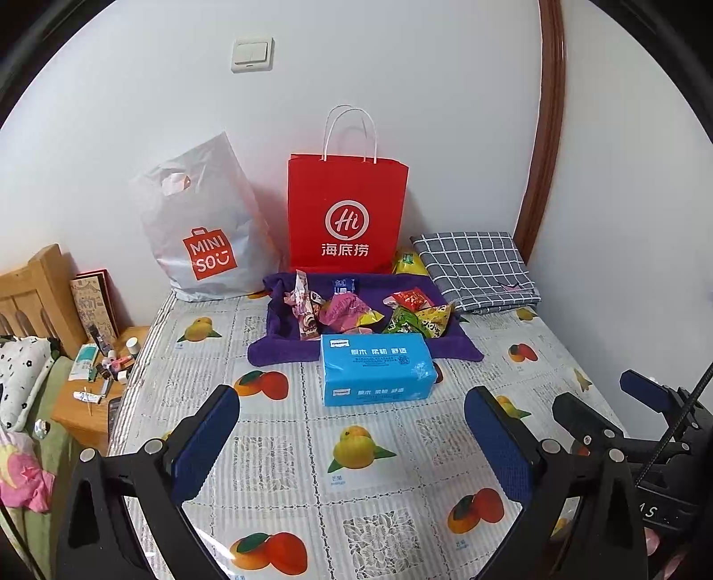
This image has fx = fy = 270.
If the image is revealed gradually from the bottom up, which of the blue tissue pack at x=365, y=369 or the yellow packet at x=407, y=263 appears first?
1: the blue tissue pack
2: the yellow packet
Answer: 1
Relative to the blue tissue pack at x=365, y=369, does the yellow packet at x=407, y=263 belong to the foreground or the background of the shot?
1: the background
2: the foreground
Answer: 1
